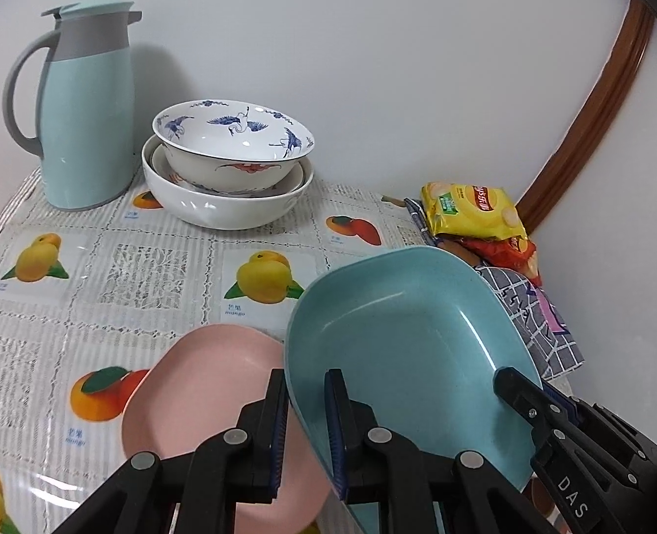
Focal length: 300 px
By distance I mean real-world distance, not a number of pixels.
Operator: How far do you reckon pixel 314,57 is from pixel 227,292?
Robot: 334 mm.
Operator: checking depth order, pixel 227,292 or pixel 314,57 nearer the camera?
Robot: Pixel 227,292.
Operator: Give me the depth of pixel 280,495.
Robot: 158 mm.
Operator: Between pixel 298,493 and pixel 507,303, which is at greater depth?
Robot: Pixel 507,303.
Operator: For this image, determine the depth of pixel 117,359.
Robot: 181 mm.
